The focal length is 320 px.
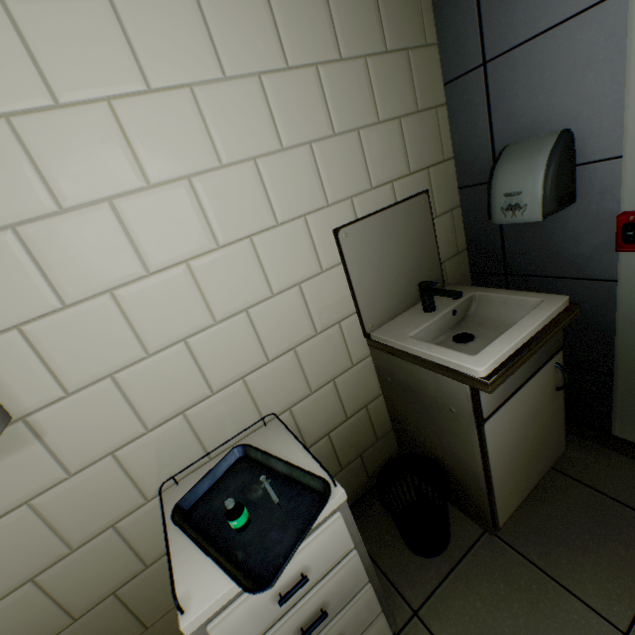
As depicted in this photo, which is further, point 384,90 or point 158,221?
point 384,90

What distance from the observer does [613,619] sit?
1.14m

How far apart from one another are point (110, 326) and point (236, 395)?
20.3 inches

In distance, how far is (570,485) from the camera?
1.57 metres

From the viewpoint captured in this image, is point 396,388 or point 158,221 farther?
point 396,388

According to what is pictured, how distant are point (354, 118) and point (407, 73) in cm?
37

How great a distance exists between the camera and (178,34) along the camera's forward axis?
3.21ft

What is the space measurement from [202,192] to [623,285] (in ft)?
5.58

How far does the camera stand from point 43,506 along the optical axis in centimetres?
102

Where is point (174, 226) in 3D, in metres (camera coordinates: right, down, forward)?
(-0.48, -0.30, 1.07)

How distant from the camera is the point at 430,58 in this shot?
1479mm

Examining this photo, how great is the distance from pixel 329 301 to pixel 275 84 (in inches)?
33.3

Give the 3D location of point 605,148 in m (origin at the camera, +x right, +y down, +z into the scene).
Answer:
(1.07, -0.63, 1.17)

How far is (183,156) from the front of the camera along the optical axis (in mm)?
1043

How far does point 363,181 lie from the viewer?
4.64ft

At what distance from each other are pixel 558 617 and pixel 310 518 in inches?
43.6

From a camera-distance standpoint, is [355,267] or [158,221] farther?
[355,267]

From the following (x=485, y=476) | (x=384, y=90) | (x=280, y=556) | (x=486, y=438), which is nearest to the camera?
(x=280, y=556)

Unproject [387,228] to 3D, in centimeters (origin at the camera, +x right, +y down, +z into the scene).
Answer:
(33, -42, 152)

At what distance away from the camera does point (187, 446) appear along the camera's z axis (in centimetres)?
122

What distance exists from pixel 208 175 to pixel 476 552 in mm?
1939

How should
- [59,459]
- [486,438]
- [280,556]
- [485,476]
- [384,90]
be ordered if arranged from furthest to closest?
[384,90]
[485,476]
[486,438]
[59,459]
[280,556]

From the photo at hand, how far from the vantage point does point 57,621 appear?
1.09 m
